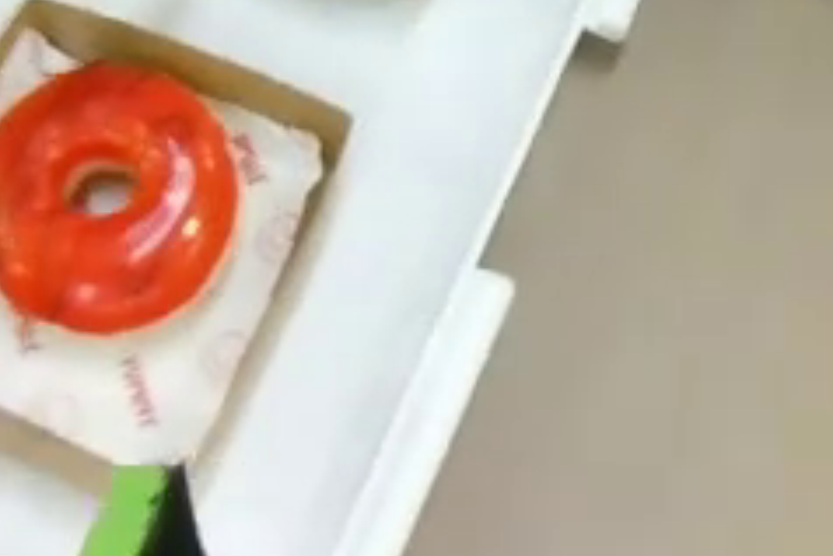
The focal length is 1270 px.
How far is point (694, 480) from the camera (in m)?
0.40
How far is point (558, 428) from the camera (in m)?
0.41
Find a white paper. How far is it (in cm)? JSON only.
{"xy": [134, 396], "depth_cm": 40.2}
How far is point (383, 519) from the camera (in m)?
0.37
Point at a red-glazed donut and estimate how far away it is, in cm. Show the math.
Position in the image: (103, 274)
Edges: (7, 298), (200, 105)
Span in the image = √((200 - 7)² + (298 - 105)²) = 273 px
Physical span ≈ 9.0 cm
Distance = focal length × physical span / span in the image = 1270 × 9.0 / 273 = 41.9 cm
